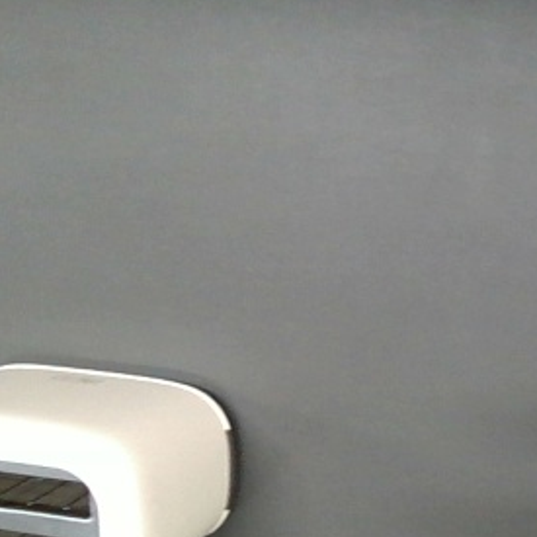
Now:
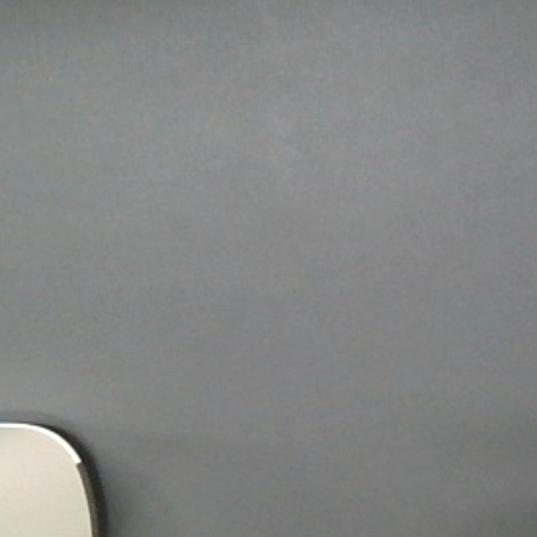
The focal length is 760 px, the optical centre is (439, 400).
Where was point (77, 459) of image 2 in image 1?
[226, 426]
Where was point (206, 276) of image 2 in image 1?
[381, 274]
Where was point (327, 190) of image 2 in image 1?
[515, 213]
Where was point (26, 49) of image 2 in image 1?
[252, 31]
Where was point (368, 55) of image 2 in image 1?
out of view
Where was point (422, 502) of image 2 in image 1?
out of view
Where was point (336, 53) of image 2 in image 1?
out of view
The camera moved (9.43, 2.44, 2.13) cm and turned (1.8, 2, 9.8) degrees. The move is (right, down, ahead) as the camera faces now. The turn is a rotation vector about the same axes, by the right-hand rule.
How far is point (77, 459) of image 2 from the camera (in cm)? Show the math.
In image 1: (226, 426)
Lens distortion: small
Without the rotation = (226, 426) rotated by (-1.8, -2, -9.8) degrees = (206, 489)
Parallax in x = 206 - 77 = 129 px
Pixels from centre = 206 - 439 = -233 px
Depth = (focal length * move right - pixels from centre * move ahead) / parallax = (760 * 9.43 - (-233) * 2.13) / 129 = (7166.8 - (-496.29)) / 129 = 7663.09 / 129 = 59.4 cm
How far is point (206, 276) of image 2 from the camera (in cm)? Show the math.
In image 1: (381, 274)
Lens distortion: small
Without the rotation = (381, 274) rotated by (-1.8, -2, -9.8) degrees = (336, 312)
Parallax in x = 336 - 206 = 130 px
Pixels from centre = 336 - 439 = -103 px
Depth = (focal length * move right - pixels from centre * move ahead) / parallax = (760 * 9.43 - (-103) * 2.13) / 130 = (7166.8 - (-219.39)) / 130 = 7386.19 / 130 = 56.8 cm
